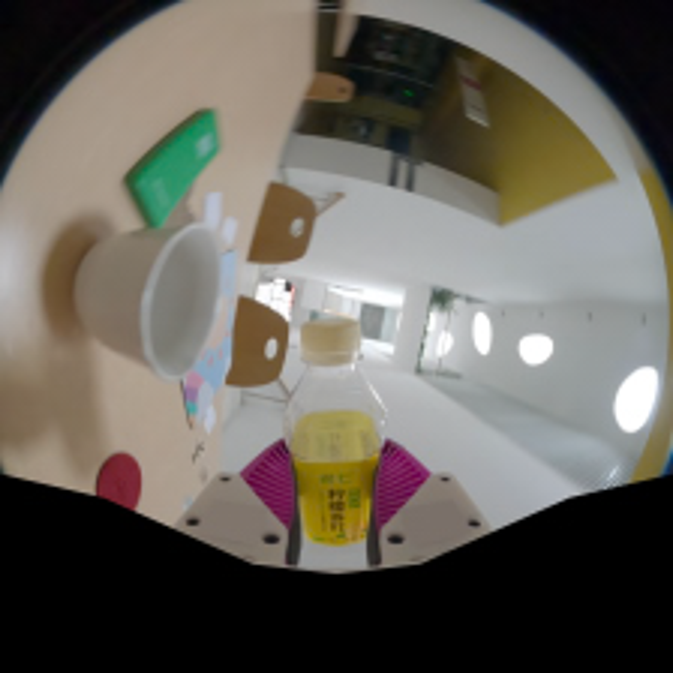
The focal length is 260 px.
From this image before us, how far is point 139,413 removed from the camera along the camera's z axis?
0.241 metres

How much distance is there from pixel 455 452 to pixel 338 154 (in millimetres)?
4591

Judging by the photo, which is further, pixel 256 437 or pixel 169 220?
pixel 256 437

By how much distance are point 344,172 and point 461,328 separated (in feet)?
19.589

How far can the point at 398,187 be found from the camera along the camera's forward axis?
134.56 inches

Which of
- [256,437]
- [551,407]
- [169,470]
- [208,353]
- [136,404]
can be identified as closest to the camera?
[136,404]

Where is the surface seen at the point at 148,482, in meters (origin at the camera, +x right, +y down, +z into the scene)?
(-0.261, 0.204, 0.246)

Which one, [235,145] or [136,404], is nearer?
[136,404]

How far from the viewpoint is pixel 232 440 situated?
2581 mm

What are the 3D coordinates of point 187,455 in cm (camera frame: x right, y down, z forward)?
(-27.6, 22.1, 39.2)

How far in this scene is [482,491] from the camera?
202.9 cm

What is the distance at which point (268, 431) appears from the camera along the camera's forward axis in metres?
2.952

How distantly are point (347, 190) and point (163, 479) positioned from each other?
417.5 cm

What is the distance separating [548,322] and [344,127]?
23.468ft

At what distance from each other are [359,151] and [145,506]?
14.750 feet

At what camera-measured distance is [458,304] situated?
24.293ft

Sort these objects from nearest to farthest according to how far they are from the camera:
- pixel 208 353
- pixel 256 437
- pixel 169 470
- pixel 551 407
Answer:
pixel 169 470 → pixel 208 353 → pixel 256 437 → pixel 551 407

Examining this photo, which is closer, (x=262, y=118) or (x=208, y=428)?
(x=262, y=118)

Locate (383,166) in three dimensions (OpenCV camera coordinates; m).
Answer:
(0.712, -2.610, 3.417)

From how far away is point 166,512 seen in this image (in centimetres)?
28.2

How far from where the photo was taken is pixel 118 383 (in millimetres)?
197

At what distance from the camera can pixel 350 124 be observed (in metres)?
5.121

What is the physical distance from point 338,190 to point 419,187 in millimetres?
1265
